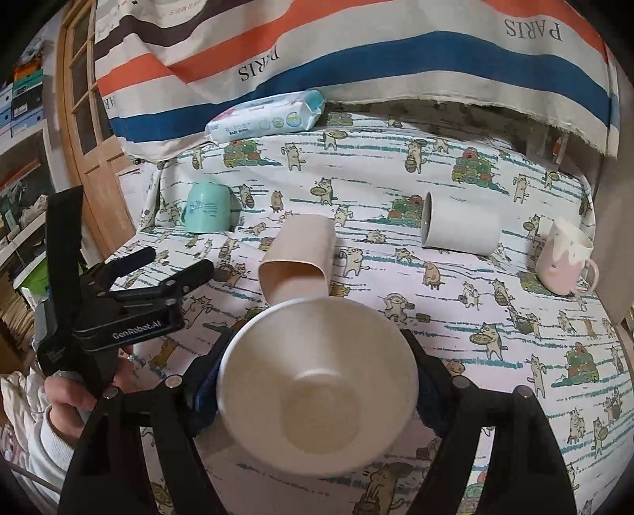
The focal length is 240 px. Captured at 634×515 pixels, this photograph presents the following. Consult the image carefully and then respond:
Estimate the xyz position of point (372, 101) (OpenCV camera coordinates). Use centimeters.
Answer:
(9.4, -28.5, 34.0)

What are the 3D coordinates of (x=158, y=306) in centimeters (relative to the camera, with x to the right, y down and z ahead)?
(-9.6, 2.3, 12.4)

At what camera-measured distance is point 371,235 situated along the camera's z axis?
0.369m

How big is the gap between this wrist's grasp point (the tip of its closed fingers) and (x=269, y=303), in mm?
138

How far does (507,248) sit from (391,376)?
15.92 inches

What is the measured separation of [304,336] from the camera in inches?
4.14

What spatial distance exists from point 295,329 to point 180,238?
412 millimetres

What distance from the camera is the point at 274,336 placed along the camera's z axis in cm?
10.2

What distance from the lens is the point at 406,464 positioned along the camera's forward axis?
12.6 cm

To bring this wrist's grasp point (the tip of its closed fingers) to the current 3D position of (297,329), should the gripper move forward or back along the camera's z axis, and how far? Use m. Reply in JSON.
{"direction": "back", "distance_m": 0.025}

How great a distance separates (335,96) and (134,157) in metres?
0.530

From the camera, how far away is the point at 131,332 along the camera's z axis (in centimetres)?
10.9

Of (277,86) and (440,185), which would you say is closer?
(440,185)

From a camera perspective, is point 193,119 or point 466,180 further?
point 193,119

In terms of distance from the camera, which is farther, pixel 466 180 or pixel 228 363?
pixel 466 180

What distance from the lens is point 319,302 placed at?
0.340ft

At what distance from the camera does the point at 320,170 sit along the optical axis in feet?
1.243

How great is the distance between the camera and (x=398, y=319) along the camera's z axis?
239mm

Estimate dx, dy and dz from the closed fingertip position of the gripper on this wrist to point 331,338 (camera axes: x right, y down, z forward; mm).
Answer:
(5, -5, -24)

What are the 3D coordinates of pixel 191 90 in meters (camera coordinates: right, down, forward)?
(-0.253, -0.357, 0.346)

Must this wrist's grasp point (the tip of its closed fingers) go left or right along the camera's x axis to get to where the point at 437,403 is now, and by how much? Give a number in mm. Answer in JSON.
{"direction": "right", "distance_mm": 40}

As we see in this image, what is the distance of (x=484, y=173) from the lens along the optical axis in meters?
0.299

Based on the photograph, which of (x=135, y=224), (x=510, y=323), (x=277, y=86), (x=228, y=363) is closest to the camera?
(x=228, y=363)

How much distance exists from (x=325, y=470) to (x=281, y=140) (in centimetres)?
41.2

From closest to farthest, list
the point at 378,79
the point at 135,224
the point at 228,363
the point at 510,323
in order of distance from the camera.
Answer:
1. the point at 228,363
2. the point at 510,323
3. the point at 378,79
4. the point at 135,224

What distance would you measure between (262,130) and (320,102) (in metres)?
0.117

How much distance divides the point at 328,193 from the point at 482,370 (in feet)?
1.141
